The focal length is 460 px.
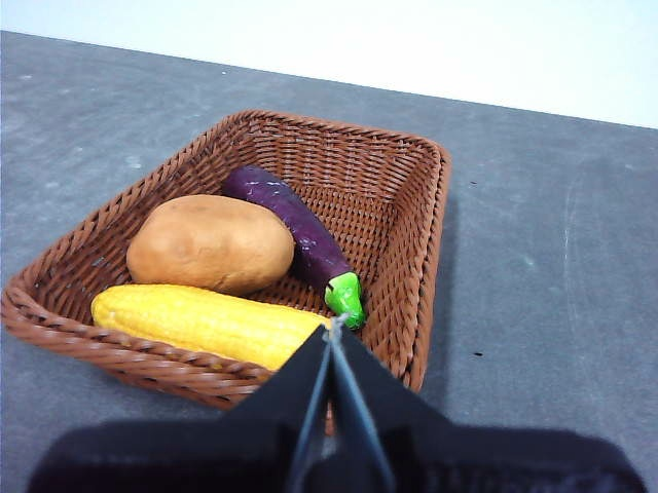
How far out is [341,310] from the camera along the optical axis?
273 millimetres

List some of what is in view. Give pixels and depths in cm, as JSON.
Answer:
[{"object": "yellow corn cob", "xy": [200, 320], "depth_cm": 22.3}, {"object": "brown potato", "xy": [211, 244], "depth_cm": 24.8}, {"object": "dark purple eggplant", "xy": [298, 236], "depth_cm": 29.5}, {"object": "brown wicker basket", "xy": [406, 200], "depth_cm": 36.9}]

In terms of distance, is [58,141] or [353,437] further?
[58,141]

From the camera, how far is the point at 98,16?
2.405 ft

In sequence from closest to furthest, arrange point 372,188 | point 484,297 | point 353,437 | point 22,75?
1. point 353,437
2. point 484,297
3. point 372,188
4. point 22,75

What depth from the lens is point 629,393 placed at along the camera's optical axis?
0.27 m

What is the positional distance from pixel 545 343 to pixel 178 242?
0.23m

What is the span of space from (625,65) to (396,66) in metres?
0.31

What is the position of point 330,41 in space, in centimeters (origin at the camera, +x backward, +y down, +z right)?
(-69.1, -30.3, -1.0)

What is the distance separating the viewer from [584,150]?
57.5 centimetres

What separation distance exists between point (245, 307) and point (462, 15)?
0.57 m

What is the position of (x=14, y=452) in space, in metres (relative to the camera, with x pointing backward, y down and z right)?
(-0.210, 0.095, -0.147)

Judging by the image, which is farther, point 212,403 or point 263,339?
point 263,339

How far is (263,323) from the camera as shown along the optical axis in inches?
8.88

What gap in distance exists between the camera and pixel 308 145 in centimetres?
40.2

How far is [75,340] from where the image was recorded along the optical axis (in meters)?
0.19

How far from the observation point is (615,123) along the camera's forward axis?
26.36 inches

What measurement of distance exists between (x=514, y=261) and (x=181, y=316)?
0.26 meters
